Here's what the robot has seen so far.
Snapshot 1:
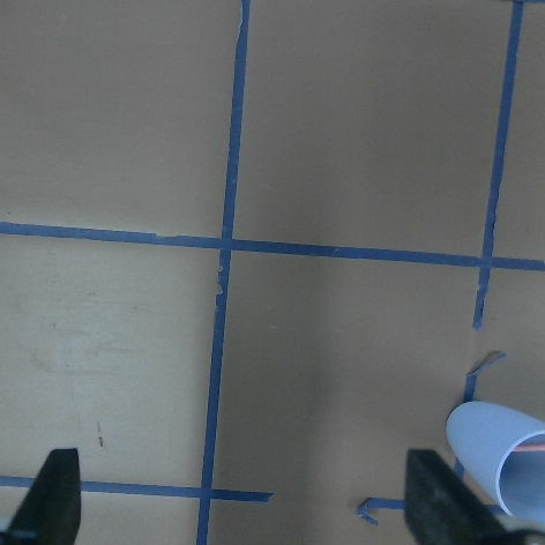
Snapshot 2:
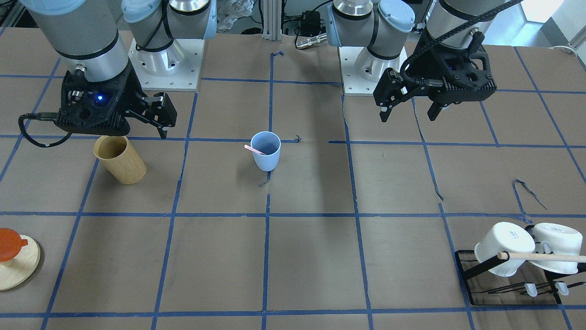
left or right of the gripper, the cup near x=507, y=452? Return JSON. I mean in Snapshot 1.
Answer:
{"value": "right"}
